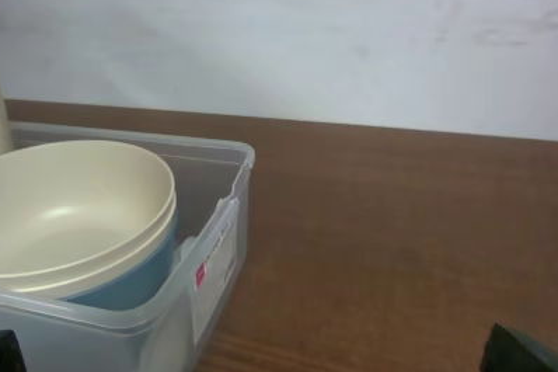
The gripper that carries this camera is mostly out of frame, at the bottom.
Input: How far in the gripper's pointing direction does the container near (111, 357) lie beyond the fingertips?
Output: Around 10.0 cm forward.
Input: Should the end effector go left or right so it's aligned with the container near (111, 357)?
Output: I'd say left.
